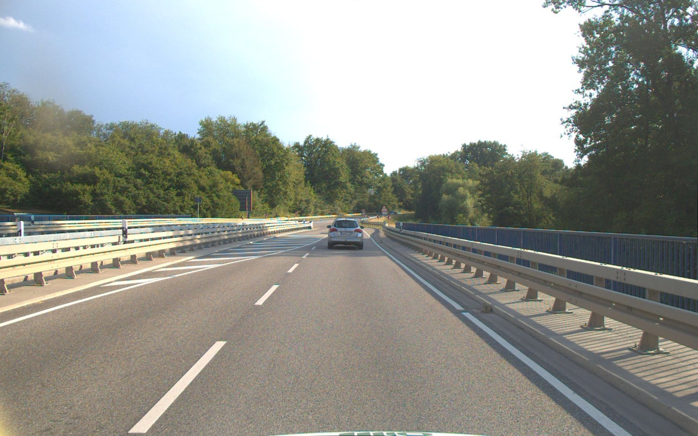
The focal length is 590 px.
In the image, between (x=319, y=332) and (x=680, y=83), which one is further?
(x=680, y=83)

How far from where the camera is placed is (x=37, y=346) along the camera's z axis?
22.3 ft

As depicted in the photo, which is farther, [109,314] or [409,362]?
[109,314]

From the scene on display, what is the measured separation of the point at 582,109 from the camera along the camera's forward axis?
48734 mm

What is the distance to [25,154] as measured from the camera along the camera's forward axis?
74.9m

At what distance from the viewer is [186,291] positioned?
11.9 m

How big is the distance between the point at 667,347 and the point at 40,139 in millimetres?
81517

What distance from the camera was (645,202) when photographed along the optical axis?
44637mm

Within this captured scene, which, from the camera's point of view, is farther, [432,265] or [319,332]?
[432,265]

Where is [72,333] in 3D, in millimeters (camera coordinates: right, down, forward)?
(-3627, 1461, 7542)

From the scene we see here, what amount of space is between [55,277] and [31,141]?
71.9m

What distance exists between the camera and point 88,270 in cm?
1523

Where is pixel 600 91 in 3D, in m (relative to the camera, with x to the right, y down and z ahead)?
(19.83, -9.42, 47.32)

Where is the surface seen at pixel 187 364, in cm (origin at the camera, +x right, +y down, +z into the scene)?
(-173, 147, 605)

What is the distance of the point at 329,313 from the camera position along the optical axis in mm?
9487

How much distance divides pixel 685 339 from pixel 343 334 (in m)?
3.98

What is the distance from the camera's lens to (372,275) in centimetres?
1603

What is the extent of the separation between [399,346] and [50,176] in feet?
249

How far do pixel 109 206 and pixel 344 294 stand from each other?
66.0 m

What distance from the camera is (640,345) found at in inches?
255

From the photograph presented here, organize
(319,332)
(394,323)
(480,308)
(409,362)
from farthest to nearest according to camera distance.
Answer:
(480,308)
(394,323)
(319,332)
(409,362)

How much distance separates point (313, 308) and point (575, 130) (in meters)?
42.9

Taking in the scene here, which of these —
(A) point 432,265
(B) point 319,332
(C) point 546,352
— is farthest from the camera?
(A) point 432,265
